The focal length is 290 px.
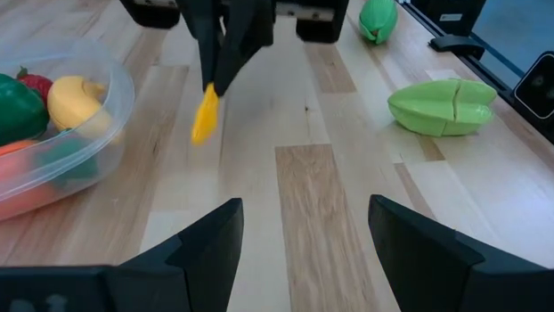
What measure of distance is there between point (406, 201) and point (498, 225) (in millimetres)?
60

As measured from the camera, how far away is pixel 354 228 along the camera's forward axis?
0.619 ft

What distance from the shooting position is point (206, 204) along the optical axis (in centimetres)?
20.2

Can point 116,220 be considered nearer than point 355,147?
Yes

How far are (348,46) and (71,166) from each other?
0.329m

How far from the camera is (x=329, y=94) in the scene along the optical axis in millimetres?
295

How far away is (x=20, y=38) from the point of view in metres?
0.392

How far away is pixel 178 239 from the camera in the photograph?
7.2 cm

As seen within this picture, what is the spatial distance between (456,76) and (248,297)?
322 mm

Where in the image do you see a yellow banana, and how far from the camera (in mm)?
(75, 101), 223 mm

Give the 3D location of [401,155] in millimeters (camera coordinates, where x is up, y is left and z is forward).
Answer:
(0, -102, 235)

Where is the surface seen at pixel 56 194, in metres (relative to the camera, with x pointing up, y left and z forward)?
(-0.025, 0.145, 0.188)

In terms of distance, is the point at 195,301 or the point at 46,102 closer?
the point at 195,301

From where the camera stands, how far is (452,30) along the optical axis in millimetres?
625

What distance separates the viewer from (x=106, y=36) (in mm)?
396

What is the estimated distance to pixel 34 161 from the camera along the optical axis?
0.556 ft

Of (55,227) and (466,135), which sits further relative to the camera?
(466,135)

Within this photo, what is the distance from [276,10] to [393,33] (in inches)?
9.65
